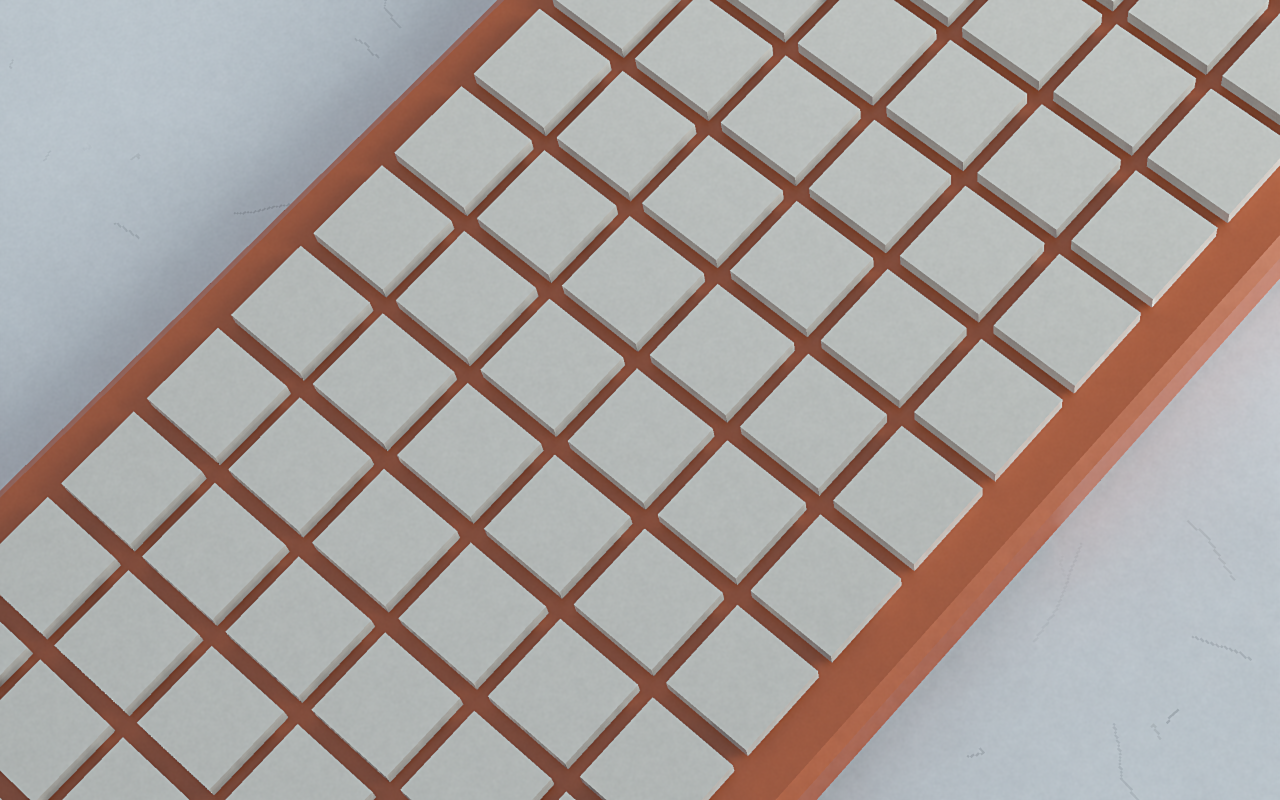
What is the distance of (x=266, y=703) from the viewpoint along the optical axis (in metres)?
0.415

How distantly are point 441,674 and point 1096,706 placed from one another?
0.100 metres

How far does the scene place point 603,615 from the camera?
1.362ft

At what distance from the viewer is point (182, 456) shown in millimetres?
433

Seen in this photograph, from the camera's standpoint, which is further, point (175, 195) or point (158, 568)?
point (175, 195)

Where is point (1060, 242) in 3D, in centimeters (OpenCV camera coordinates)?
(6.6, -2.5, 43.5)

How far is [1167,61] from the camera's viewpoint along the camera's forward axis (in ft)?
1.450

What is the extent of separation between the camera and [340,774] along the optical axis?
41.0 centimetres

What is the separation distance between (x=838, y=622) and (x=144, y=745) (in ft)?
0.351

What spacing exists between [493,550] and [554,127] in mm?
74

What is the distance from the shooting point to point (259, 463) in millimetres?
431

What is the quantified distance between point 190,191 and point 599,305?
0.269 ft

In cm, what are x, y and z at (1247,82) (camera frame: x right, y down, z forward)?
(9.7, -5.1, 43.9)

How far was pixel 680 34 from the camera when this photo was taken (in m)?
0.454

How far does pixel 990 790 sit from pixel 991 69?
0.116m

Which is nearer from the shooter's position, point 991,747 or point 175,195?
point 991,747

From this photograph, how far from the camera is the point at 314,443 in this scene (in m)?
0.432

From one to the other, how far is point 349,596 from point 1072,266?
0.124 meters

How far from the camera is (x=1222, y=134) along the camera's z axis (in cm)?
43.6

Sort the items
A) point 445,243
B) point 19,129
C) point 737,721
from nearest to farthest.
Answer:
point 737,721
point 445,243
point 19,129

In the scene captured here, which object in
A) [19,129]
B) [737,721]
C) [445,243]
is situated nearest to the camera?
[737,721]

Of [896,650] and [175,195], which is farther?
[175,195]

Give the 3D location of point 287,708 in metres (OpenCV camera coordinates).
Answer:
(-0.054, 0.047, 0.418)
